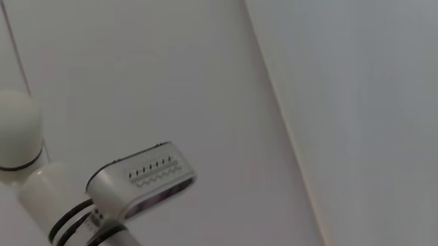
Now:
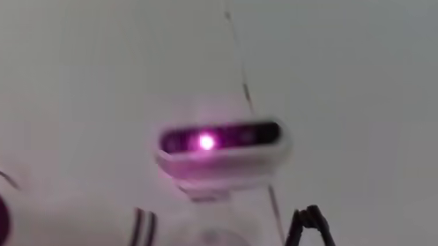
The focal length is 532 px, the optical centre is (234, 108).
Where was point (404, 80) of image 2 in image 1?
[199, 157]
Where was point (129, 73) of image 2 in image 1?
out of view
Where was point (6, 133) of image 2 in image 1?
out of view
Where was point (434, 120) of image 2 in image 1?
[228, 189]
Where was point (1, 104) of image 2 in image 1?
out of view
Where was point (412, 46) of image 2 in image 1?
[202, 128]
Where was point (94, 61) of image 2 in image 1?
out of view
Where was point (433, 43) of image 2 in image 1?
[218, 125]
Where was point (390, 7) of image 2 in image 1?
[180, 97]
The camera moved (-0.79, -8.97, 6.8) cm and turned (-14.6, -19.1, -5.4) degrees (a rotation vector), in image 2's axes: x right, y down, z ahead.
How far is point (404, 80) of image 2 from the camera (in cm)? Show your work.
In image 1: (199, 157)
Lens distortion: small
Corrected for the turn = (199, 157) rotated by (14.6, 19.1, 5.4) degrees = (383, 24)
Disparity in y = 24 - 80 = -56 px
Pixels from centre = 24 - 108 = -84 px
Depth = (focal length × move down - pixels from centre × move ahead) / disparity = (532 × (-8.97) - (-84) × 6.8) / (-56) = (-4772.04 - (-571.2)) / (-56) = -4200.84 / (-56) = 75.0 cm
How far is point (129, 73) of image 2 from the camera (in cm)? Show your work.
In image 1: out of view, so can't triangulate
Estimated depth ≈ 71.7 cm
